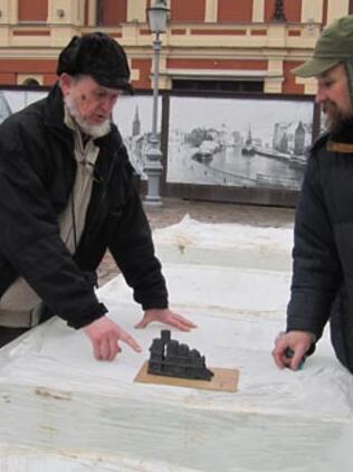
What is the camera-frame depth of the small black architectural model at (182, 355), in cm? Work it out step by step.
Edge pixels: (147, 372), (213, 372)
Real size across the line of sight ~ 17.5 cm
Size in the image = 213 - 147 = 66 px
Focal length ~ 800 px
Distance from the camera = focal length * real size / size in the image = 800 * 17.5 / 66 = 212.1 cm
